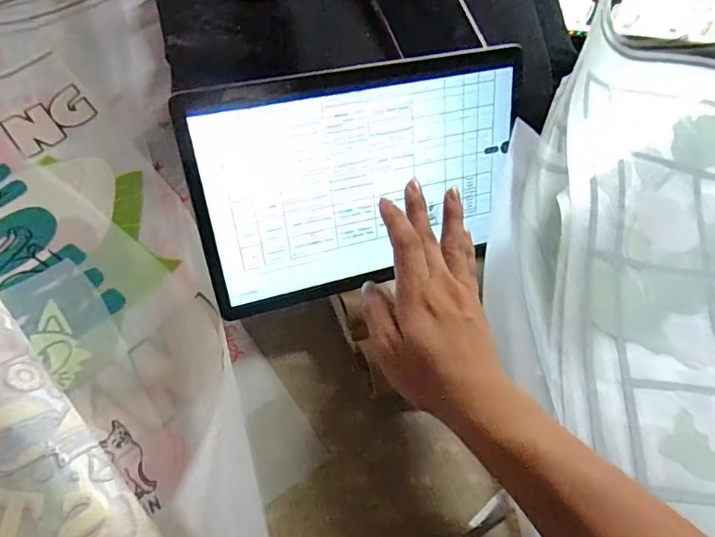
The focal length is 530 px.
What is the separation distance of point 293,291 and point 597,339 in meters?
0.248

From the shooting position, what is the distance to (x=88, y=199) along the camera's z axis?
48.1 centimetres

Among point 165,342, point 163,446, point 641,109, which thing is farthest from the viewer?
point 641,109

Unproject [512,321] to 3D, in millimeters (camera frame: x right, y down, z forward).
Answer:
(125, 43, 426)

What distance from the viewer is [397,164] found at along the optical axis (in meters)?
0.385

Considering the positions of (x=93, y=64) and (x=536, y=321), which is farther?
(x=93, y=64)

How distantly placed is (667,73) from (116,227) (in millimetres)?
553

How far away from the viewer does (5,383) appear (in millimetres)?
344

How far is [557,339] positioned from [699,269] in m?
0.153

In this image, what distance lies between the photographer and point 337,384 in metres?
0.417

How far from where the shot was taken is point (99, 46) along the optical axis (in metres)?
0.568

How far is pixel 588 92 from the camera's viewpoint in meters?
0.490

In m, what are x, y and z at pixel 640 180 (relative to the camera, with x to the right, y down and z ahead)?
(0.248, -0.077, 0.462)

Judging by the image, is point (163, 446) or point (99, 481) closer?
point (99, 481)

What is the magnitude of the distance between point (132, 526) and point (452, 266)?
26.3cm

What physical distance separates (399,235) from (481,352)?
9.3 cm

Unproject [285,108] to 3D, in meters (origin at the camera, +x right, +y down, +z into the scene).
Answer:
(-0.047, -0.105, 0.348)

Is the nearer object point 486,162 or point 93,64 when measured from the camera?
point 486,162

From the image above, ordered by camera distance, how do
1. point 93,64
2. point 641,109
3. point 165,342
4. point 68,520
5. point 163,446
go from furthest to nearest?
point 93,64 > point 641,109 > point 165,342 > point 163,446 > point 68,520

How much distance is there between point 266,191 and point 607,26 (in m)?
0.379

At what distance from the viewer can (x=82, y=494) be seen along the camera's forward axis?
12.61 inches

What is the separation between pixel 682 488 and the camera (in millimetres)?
378

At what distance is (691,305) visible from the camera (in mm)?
447
